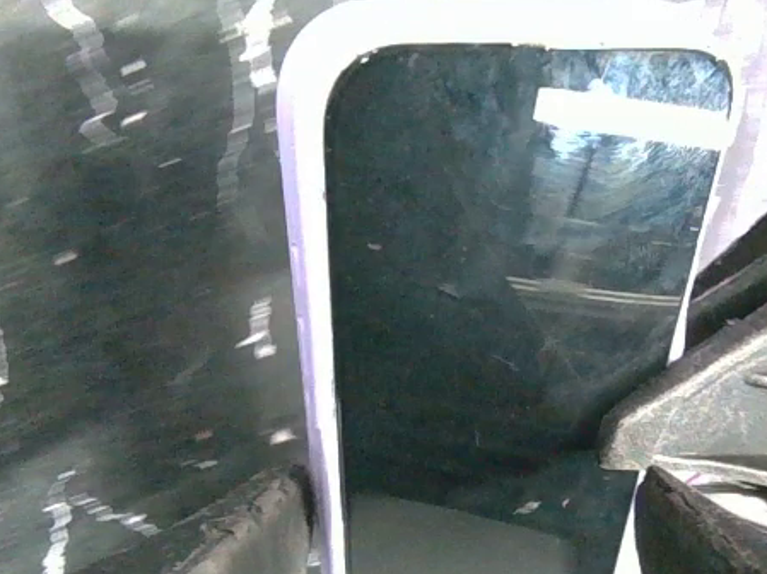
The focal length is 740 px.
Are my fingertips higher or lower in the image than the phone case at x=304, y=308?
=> Lower.
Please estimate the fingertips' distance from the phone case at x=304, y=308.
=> Roughly 0.050 m.
